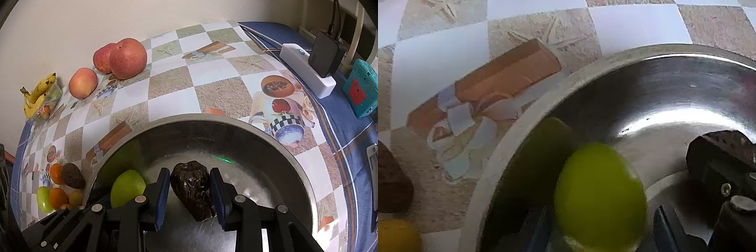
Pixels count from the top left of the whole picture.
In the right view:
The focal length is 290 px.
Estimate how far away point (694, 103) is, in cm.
16.0
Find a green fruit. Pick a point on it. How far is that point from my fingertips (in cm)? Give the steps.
Where the fingertips would meet: pixel (598, 209), depth: about 13.1 cm
Green fruit: pixel (600, 201), depth: about 10.6 cm
Ahead = object depth - fingertip depth = 10.6 - 13.1 = -2.5 cm
Right of the fingertips: about 0.1 cm
Down from the fingertips: about -1.0 cm
Total distance = sqrt(ahead^2 + right^2 + down^2) = sqrt((-2.5)^2 + 0.1^2 + (-1.0)^2) = 2.7 cm
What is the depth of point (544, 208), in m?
0.11
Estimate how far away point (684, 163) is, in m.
0.15
